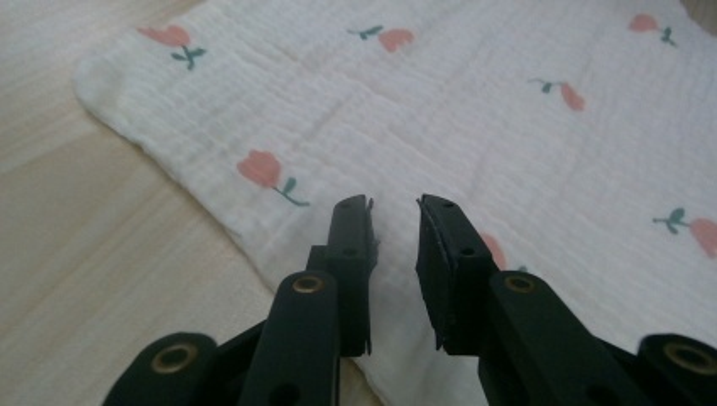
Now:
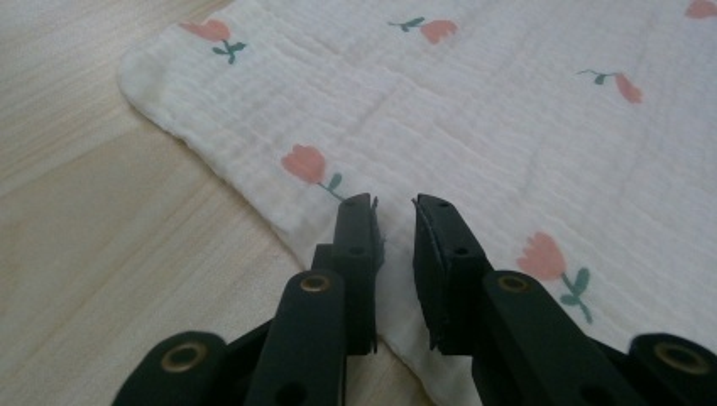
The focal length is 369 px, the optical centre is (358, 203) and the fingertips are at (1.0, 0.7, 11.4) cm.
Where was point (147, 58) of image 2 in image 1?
[104, 63]
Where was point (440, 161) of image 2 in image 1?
[392, 166]
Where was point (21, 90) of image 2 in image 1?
out of view
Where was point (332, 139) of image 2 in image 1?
[288, 144]
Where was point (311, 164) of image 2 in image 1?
[267, 169]
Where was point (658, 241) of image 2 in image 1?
[592, 240]
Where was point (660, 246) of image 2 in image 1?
[594, 244]
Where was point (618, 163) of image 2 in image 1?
[559, 167]
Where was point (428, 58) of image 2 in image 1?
[385, 66]
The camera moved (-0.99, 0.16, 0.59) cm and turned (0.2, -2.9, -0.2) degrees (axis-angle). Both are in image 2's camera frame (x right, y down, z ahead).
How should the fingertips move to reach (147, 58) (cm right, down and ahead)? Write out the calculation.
Match in image 1: (104, 63)
Lens distortion: small, but the shift is too small to rely on once the turn is undone
Depth ~ 14.3 cm
Right of the camera = (x - centre x) * depth / focal length = (147 - 358) * 14.3 / 369 = -8.2 cm
Down from the camera = (y - centre y) * depth / focal length = (58 - 203) * 14.3 / 369 = -5.6 cm
From the fingertips = (right, down, depth) - fingertips = (-8.2, -5.6, 14.3) - (1.0, 0.7, 11.4) = (-9.2, -6.3, 2.9) cm
Would closing now pinch that exact spot? no
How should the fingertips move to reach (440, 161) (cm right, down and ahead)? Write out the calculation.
Match in image 1: (392, 166)
Lens distortion: small
Without the rotation = (392, 166) rotated by (-0.2, 2.9, 0.2) degrees = (411, 167)
Shift in x = 411 - 440 = -29 px
Pixels from centre = 411 - 358 = 53 px
Depth = (focal length * move right - pixels from centre * move ahead) / shift = (369 * (-0.99) - 53 * 0.59) / (-29) = (-365.31 - 31.27) / (-29) = -396.58 / (-29) = 13.7 cm
Right of the camera = (x - centre x) * depth / focal length = (440 - 358) * 13.7 / 369 = 3.0 cm
Down from the camera = (y - centre y) * depth / focal length = (161 - 203) * 13.7 / 369 = -1.6 cm
From the fingertips = (right, down, depth) - fingertips = (3.0, -1.6, 13.7) - (1.0, 0.7, 11.4) = (2.0, -2.3, 2.3) cm
Would closing now pinch that exact spot? no
